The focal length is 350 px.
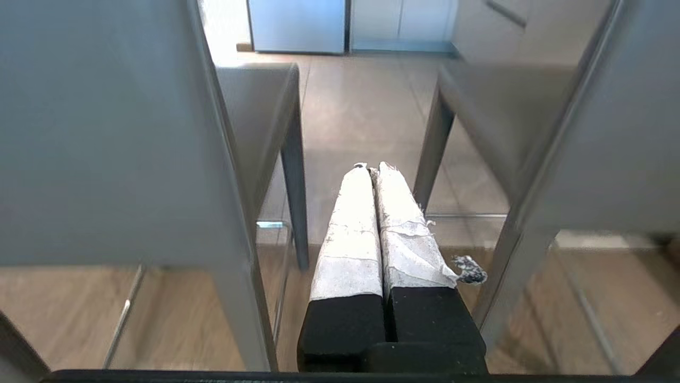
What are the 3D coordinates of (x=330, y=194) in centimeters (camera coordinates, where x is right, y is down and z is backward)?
(-3.6, -0.9, -121.9)

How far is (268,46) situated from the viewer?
225.0 centimetres

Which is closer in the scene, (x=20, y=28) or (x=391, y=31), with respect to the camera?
(x=20, y=28)

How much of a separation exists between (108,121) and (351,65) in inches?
82.72

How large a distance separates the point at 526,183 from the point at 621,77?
0.119 m

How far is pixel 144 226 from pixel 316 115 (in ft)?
4.716

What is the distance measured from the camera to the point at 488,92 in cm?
52.2

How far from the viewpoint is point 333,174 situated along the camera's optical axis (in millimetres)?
1308

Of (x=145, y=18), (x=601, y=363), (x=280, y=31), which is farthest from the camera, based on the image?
(x=280, y=31)

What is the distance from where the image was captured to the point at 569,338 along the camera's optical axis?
0.830 meters

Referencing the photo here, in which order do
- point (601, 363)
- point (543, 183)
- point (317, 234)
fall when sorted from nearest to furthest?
point (543, 183) → point (601, 363) → point (317, 234)

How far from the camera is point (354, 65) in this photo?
2140 millimetres

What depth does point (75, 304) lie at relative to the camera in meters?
0.867

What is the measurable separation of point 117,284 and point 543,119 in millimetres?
1031

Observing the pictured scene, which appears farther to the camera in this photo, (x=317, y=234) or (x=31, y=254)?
(x=317, y=234)

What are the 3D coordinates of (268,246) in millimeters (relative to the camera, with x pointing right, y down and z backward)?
(-214, 146, -1023)

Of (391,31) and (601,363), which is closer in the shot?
(601,363)

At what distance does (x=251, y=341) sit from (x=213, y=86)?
306 millimetres

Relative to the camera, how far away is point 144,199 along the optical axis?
25.8cm

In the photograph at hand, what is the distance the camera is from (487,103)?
0.492 metres

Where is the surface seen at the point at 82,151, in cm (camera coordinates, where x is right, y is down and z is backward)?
(-17.1, -3.0, -22.8)

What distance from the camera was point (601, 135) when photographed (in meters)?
0.287

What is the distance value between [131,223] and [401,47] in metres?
2.381
